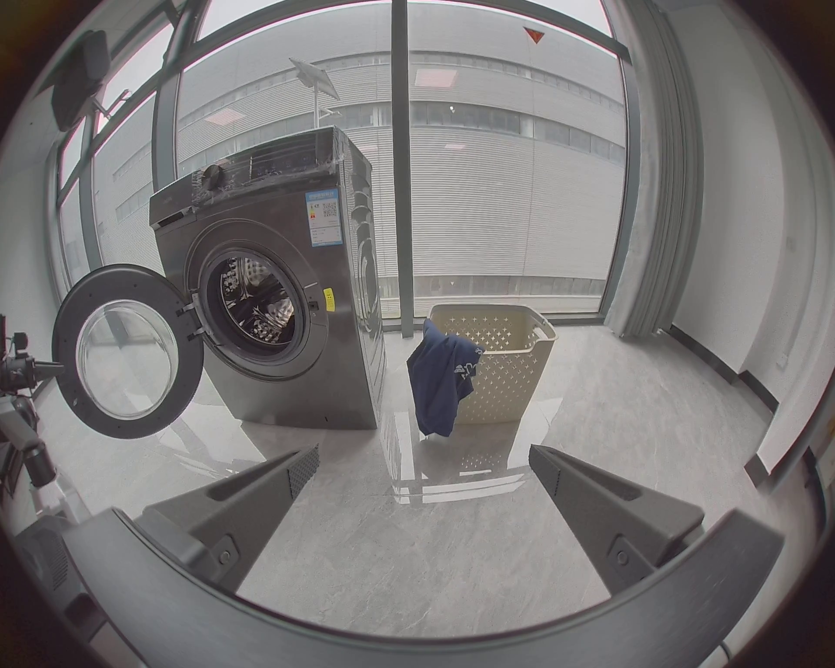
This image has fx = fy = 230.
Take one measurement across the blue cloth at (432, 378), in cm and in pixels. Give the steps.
Real span ≈ 18.8 cm
Opposite edges: (407, 368), (468, 394)
Apparent span = √((468 - 407)² + (394 - 368)²) = 66 px
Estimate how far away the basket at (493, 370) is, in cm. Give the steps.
Real span ≈ 41.4 cm
Opposite edges: (493, 304), (493, 422)
Apparent span = 422 - 304 = 118 px
Distance from the camera = focal length × real span / apparent span = 230 × 41.4 / 118 = 80.7 cm
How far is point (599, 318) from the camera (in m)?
1.392
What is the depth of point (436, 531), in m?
0.447
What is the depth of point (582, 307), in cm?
143.2
